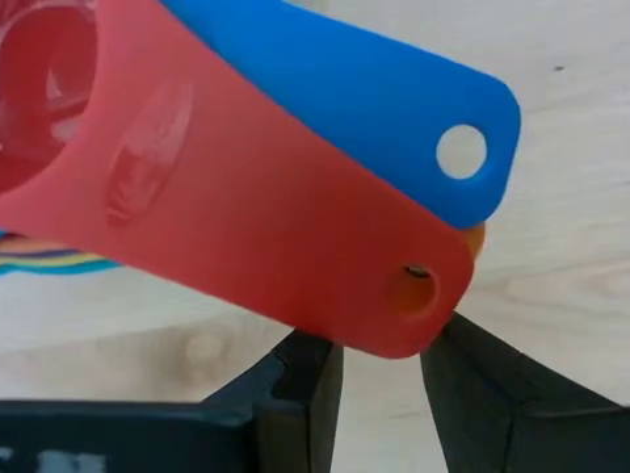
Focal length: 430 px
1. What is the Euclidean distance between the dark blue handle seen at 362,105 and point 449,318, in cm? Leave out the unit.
4.5
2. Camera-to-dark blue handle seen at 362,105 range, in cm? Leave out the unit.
7.0
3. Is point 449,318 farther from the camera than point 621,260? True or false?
False
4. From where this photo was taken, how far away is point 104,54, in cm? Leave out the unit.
6.1
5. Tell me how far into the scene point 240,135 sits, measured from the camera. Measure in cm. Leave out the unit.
6.6
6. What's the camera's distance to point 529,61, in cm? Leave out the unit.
12.4
